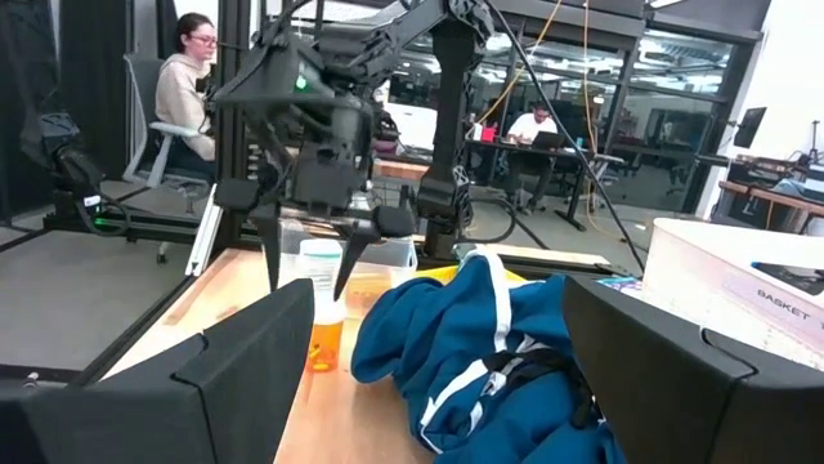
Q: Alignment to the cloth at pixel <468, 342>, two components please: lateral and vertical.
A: right 3.4 centimeters, down 13.9 centimeters
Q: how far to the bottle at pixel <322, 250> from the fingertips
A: about 42.4 centimeters
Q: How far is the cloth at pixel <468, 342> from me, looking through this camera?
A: about 32.5 centimeters
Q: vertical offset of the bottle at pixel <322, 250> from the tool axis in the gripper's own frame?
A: down 14.8 centimeters
